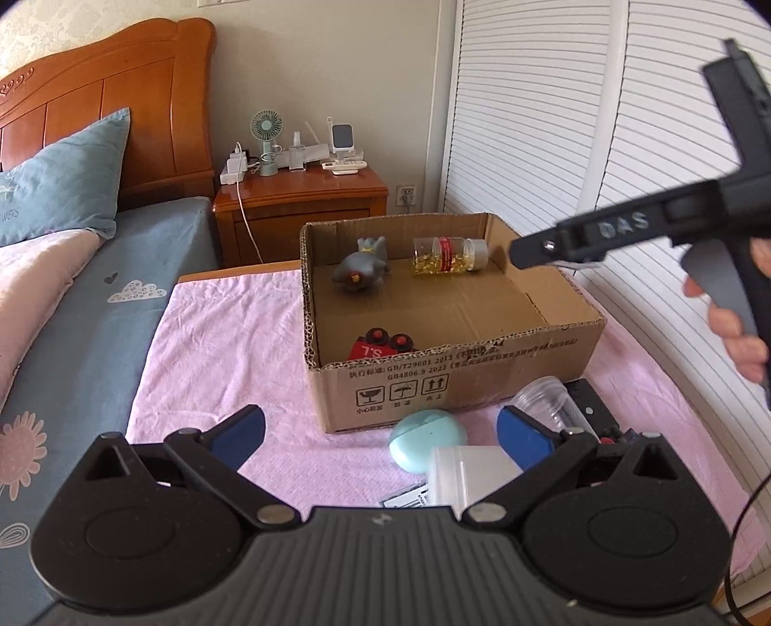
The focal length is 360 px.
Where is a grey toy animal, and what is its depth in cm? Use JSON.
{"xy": [365, 266], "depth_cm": 36.7}
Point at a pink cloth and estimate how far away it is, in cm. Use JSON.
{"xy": [226, 348], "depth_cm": 34.3}
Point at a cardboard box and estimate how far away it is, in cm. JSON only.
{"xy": [461, 359], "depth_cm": 24.9}
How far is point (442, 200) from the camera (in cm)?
136.9
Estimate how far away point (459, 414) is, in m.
0.290
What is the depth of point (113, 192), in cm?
72.8
